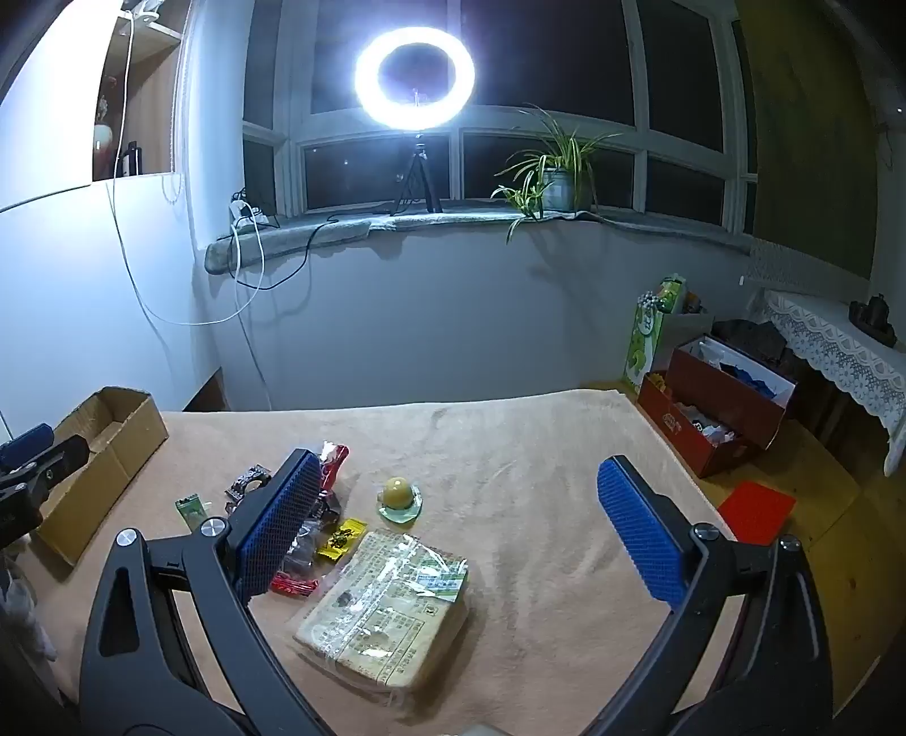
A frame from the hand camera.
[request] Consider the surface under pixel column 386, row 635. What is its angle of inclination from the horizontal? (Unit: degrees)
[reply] around 4 degrees
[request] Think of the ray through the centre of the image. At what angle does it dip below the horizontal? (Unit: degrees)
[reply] around 30 degrees
